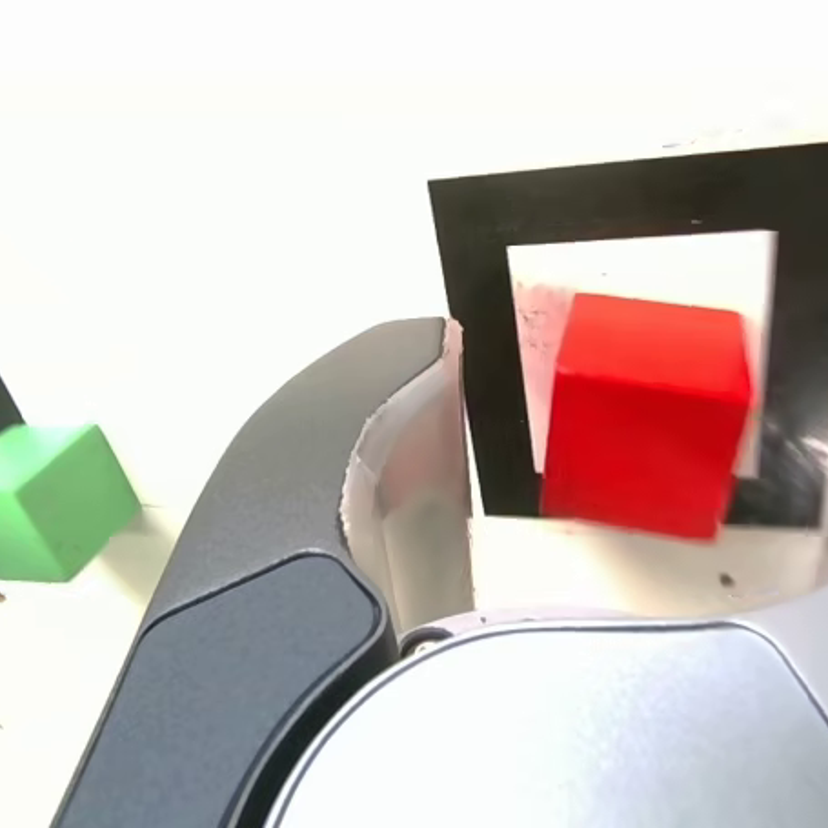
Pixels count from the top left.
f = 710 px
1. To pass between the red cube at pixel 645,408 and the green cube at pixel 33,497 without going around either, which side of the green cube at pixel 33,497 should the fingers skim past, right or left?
right
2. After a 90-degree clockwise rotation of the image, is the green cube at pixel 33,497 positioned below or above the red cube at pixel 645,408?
above
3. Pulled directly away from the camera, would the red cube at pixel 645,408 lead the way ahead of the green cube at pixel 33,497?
no
